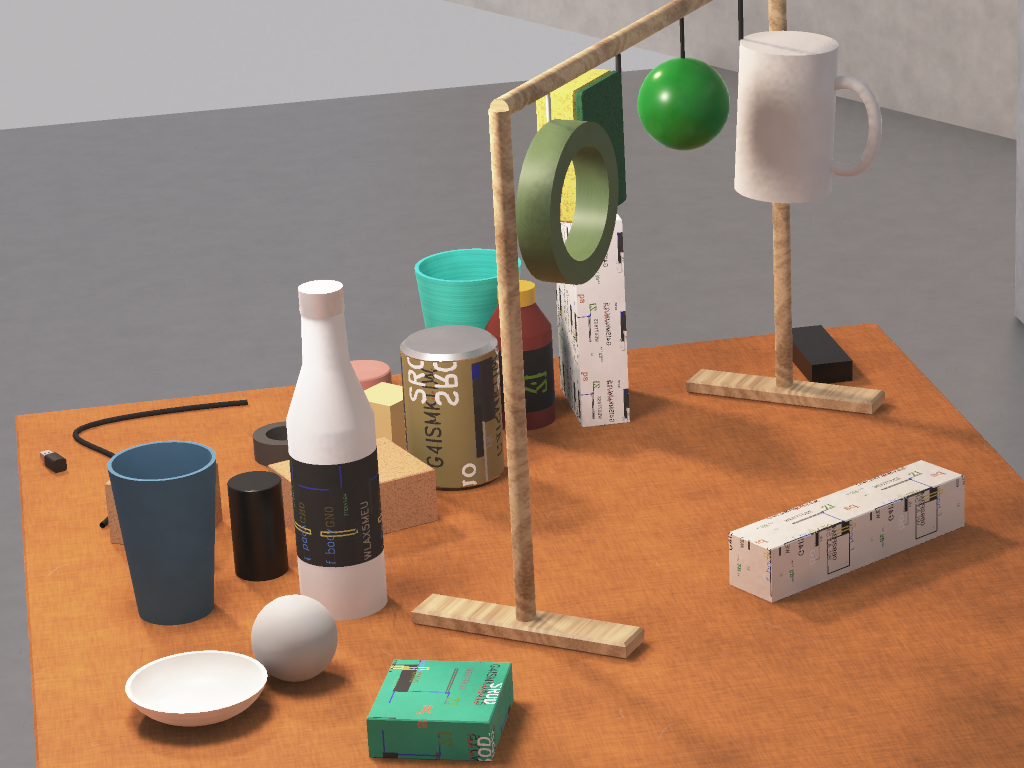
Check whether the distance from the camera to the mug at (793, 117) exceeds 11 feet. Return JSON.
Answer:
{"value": false}
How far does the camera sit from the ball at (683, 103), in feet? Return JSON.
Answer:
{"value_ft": 6.8}
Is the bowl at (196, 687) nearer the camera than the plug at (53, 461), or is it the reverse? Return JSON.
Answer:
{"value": "bowl"}
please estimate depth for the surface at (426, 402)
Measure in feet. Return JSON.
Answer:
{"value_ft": 7.2}
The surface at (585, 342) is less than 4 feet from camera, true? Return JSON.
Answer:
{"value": false}
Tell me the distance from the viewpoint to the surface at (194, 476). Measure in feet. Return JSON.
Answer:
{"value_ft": 6.5}
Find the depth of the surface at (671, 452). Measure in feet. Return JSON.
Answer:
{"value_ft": 7.4}
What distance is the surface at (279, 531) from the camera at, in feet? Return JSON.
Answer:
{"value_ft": 6.8}
